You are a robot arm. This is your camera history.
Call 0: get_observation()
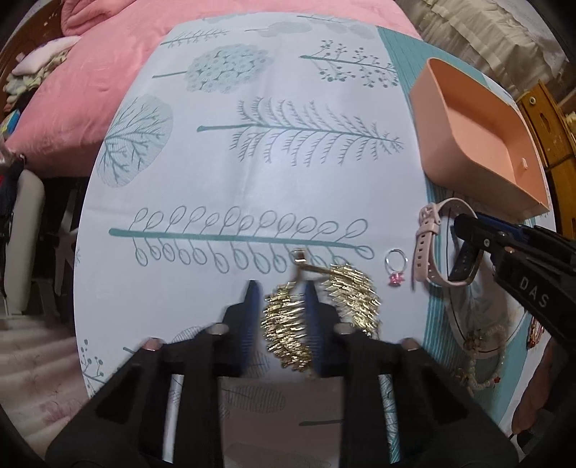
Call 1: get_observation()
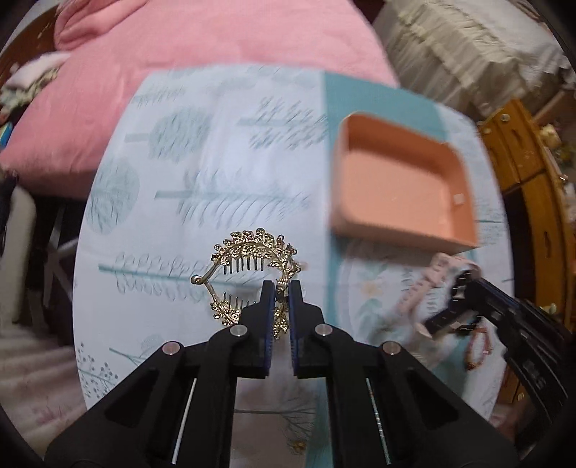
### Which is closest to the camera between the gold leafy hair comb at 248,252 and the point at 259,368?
the point at 259,368

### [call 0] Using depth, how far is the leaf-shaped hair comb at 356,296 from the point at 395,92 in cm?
18.3 centimeters

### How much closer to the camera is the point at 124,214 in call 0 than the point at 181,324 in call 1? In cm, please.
3.1 centimeters

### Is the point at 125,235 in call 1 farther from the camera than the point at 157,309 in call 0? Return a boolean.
true

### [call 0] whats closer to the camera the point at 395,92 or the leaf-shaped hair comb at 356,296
the leaf-shaped hair comb at 356,296

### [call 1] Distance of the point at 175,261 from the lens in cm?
18.9 centimeters

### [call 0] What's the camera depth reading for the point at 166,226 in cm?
13.9 centimeters

